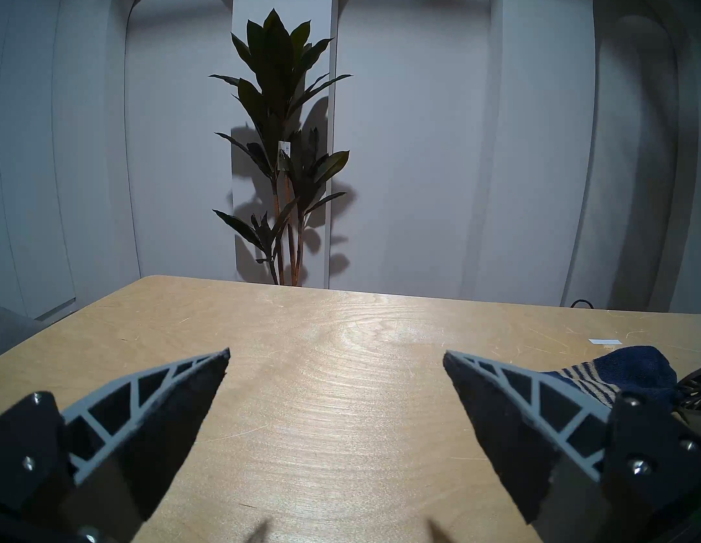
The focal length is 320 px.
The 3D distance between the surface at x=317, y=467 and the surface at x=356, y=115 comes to 6 ft.
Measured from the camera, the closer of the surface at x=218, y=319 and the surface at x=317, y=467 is the surface at x=317, y=467.
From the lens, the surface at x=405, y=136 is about 5 ft away.
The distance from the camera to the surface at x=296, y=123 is 5 ft.
